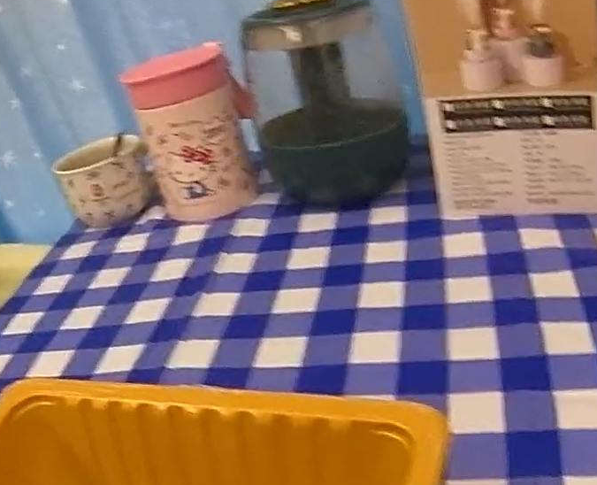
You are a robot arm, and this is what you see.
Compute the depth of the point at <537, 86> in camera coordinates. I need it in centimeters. 43.0 centimeters
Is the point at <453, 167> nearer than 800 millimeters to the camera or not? Yes
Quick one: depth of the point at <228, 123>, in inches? 22.2 inches
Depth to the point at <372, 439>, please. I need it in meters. 0.246 meters
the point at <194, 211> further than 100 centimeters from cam No
